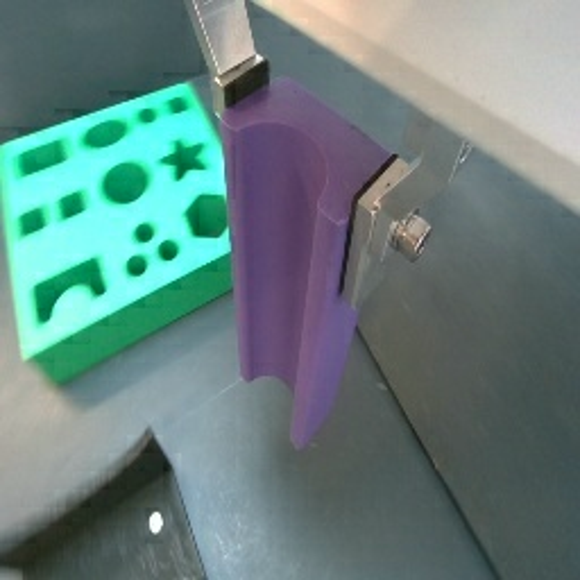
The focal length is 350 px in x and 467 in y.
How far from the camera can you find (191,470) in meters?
0.311

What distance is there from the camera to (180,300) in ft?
1.176

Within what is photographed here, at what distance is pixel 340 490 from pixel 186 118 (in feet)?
1.194

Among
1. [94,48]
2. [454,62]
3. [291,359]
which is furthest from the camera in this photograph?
[94,48]

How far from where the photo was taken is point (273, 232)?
6.32 inches

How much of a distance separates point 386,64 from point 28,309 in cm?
34.9

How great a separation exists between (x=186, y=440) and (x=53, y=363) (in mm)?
131

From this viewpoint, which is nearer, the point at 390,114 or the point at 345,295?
the point at 345,295

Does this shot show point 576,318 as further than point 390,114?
No

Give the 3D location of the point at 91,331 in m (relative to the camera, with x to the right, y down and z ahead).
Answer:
(-0.173, 0.028, 0.318)

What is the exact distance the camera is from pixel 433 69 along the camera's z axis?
0.230 ft

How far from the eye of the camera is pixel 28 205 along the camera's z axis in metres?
0.367

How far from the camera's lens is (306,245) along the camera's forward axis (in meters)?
0.157

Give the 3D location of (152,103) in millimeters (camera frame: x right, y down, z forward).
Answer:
(-167, -180, 450)

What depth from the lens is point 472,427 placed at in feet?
0.978

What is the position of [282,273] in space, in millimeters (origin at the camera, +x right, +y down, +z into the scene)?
(-1, -6, 177)

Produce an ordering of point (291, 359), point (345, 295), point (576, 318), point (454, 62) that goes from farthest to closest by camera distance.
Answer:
point (576, 318)
point (291, 359)
point (345, 295)
point (454, 62)

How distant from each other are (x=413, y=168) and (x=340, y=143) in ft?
0.105

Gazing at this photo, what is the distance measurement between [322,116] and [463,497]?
0.284 metres

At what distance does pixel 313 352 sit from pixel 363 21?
100mm

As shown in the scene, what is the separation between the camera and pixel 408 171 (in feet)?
0.333

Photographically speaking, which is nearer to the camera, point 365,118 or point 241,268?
point 241,268

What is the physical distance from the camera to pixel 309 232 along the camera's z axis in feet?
0.495
